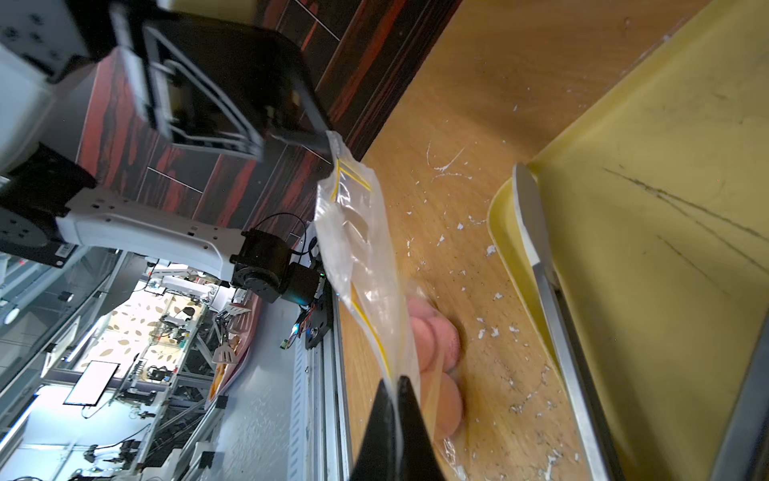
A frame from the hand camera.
Sliding the pink cookie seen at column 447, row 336 over to the yellow tray seen at column 653, row 176 would move it in the image in this vertical direction: up.
If the yellow tray seen at column 653, row 176 were picked up and set down at the pink cookie, it would have traveled across the image to the left.
